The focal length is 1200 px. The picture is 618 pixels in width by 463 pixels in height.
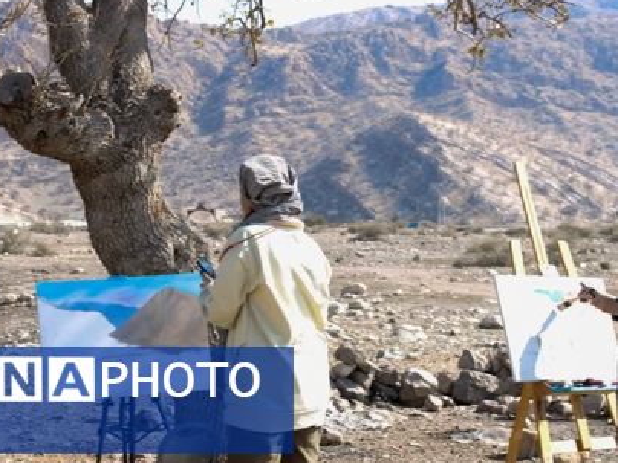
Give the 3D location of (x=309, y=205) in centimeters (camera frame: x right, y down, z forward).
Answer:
(5, -153, 7063)

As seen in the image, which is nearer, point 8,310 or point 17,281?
point 8,310

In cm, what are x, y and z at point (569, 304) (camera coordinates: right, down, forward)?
(143, 40, 657)

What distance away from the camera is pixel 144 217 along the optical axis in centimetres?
688

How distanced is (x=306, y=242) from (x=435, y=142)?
68914mm

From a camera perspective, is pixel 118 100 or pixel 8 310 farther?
pixel 8 310

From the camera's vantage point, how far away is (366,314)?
683 inches

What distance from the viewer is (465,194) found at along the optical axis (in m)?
67.3

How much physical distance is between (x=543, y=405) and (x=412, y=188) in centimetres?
6326

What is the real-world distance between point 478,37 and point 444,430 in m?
3.25

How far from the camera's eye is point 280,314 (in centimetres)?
459

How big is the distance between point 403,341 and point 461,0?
5.89m

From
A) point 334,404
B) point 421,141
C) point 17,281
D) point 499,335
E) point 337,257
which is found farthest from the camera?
point 421,141

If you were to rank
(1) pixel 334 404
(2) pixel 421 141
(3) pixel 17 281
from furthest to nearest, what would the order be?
1. (2) pixel 421 141
2. (3) pixel 17 281
3. (1) pixel 334 404

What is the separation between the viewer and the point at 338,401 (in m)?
10.2

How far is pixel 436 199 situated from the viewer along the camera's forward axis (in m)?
68.1

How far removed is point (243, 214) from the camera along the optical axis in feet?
15.2

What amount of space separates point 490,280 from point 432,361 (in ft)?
40.9

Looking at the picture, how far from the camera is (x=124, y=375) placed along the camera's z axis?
17.6 feet

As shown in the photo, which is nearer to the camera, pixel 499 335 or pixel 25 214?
pixel 499 335

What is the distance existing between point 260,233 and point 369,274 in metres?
21.1

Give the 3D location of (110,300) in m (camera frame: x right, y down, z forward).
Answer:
(-0.92, 0.32, 5.61)

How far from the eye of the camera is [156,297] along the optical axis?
544 centimetres
